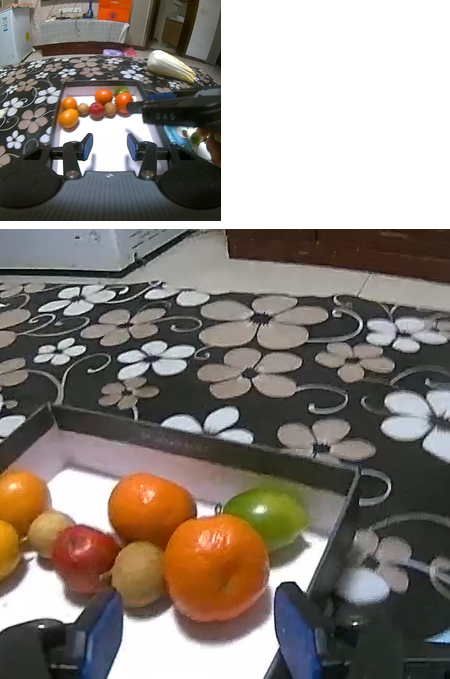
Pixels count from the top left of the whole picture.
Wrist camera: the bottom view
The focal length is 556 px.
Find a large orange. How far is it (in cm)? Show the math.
Position in the image: (215, 568)
Edges: (163, 577), (270, 561)
Size in the image = sqrt((270 - 163)**2 + (577 - 561)**2) = 108 px
Real size ~ 4.2 cm
Depth = focal length * real size / size in the image = 556 * 4.2 / 108 = 21.6 cm
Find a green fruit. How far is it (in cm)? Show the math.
Position in the image: (268, 515)
Edges: (245, 491), (300, 536)
Size in the image = sqrt((300 - 245)**2 + (536 - 491)**2) = 71 px
Real size ~ 3.1 cm
Depth = focal length * real size / size in the image = 556 * 3.1 / 71 = 24.3 cm
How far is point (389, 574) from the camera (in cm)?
23.3
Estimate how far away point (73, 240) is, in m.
1.798
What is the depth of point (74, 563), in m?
0.226
